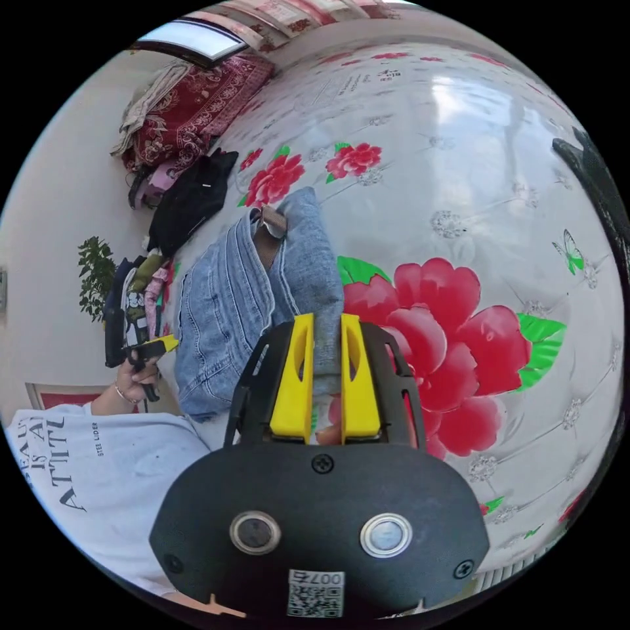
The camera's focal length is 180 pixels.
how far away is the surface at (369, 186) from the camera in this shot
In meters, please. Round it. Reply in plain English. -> Measured from the camera, the surface at (369, 186) is 0.20 meters away.
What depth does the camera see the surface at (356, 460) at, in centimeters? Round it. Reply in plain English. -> From the lens, the surface at (356, 460) is about 4 centimeters away.
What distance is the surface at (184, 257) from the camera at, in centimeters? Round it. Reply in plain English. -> Measured from the camera, the surface at (184, 257) is 51 centimeters away.
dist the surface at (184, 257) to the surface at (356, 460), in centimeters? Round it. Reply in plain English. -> A straight line from the surface at (184, 257) to the surface at (356, 460) would be 71 centimeters long.
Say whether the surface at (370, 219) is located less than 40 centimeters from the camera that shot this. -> yep
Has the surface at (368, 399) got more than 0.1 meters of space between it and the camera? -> nope
